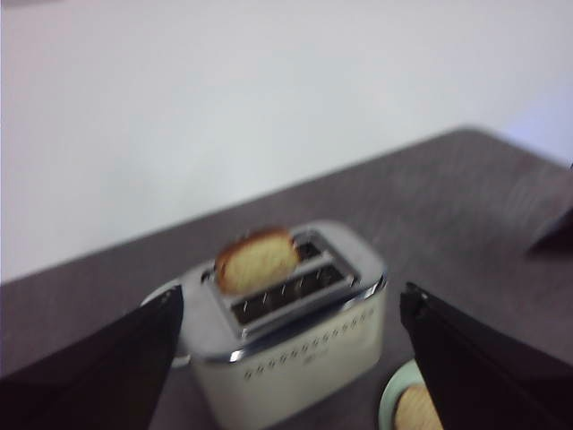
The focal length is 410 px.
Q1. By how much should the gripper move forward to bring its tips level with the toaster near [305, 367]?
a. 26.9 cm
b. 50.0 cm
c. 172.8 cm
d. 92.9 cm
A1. a

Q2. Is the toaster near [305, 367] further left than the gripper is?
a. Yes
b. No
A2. b

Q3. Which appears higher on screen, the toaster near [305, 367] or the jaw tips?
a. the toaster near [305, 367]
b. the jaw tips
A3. b

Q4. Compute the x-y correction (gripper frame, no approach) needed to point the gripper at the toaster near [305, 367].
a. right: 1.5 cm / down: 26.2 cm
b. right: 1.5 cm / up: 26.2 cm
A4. a

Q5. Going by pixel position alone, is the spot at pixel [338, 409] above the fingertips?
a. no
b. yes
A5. a

